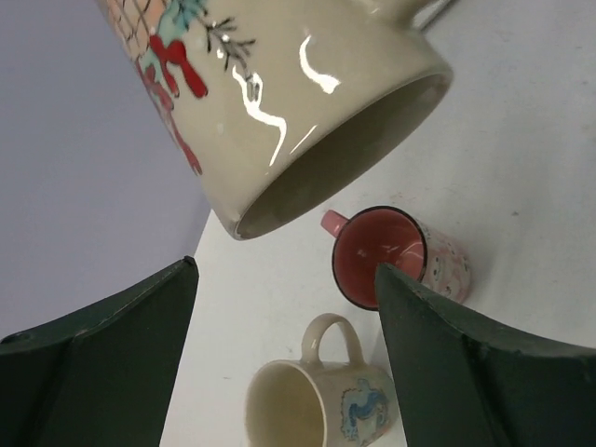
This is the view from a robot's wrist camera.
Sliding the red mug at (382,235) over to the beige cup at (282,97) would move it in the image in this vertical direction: up.
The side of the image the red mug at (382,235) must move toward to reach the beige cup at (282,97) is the left.
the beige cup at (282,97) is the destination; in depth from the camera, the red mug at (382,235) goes closer
